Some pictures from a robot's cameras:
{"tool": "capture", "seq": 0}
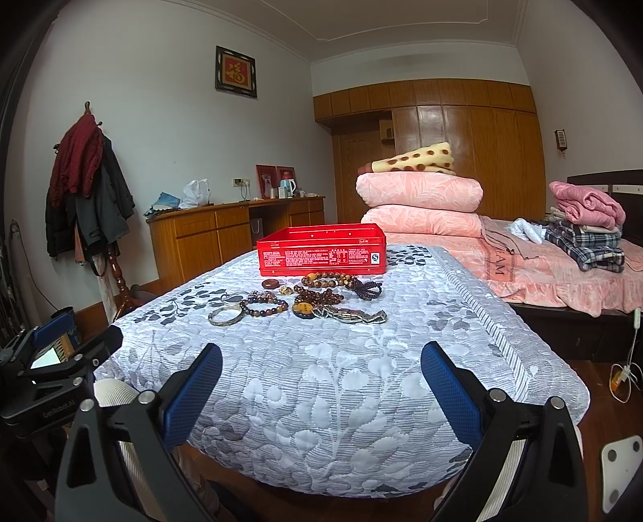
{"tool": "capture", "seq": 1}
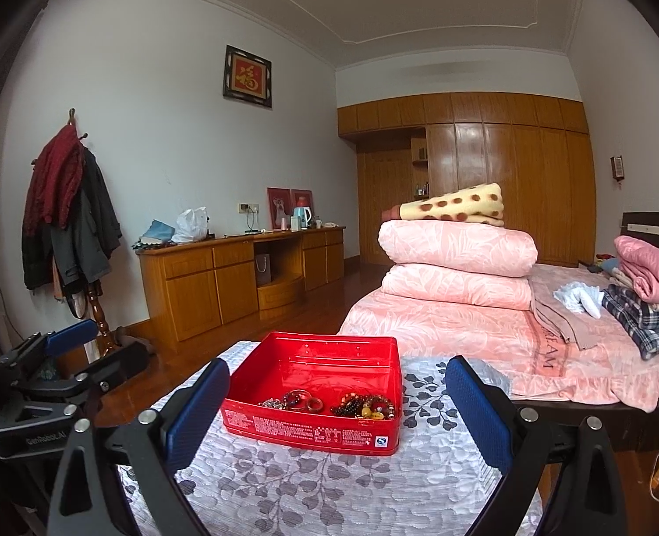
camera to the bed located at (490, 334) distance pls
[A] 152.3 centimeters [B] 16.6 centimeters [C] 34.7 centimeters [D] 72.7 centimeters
[D]

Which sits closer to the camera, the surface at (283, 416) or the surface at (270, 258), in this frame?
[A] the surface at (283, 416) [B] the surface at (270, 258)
[A]

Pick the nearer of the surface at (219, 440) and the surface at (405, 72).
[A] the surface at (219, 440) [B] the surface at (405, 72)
[A]

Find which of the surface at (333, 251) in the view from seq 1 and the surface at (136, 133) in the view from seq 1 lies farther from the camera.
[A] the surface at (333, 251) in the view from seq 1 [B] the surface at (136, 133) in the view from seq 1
[A]

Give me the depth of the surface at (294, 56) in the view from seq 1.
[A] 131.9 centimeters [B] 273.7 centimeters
[B]

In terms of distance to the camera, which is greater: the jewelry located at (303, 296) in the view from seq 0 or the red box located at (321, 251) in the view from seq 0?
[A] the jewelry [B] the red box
[B]

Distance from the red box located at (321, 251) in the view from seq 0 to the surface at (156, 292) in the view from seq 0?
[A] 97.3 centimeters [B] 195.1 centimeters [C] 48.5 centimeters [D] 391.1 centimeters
[B]

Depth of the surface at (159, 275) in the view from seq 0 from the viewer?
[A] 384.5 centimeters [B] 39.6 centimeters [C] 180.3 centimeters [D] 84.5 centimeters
[C]

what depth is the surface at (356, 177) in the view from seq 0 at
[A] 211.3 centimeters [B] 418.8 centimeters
[B]

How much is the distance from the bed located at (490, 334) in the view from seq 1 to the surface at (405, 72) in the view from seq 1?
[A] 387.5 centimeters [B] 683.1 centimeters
[A]

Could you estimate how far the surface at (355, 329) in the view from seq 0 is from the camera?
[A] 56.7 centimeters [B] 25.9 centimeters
[B]

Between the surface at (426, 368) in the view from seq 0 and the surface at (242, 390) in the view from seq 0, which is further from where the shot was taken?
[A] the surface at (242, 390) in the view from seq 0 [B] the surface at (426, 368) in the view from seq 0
[A]

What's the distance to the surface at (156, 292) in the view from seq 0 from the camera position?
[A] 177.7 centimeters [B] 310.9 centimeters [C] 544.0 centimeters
[A]

